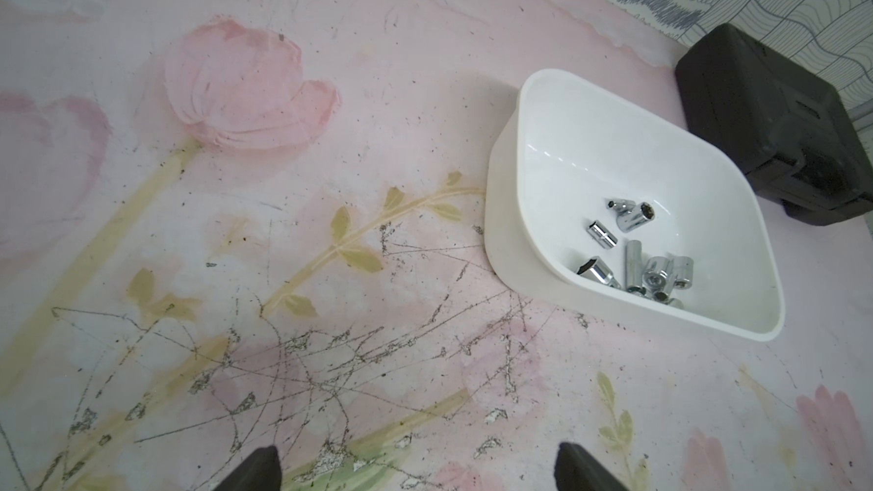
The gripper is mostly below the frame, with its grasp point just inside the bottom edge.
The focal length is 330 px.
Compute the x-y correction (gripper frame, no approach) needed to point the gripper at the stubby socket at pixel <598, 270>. Shift 146 mm right and 27 mm down.
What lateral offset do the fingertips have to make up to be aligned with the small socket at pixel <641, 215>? It comes to 204 mm right.
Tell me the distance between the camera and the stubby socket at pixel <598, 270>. I'd say 266 mm.
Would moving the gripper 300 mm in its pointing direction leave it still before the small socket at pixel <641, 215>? no
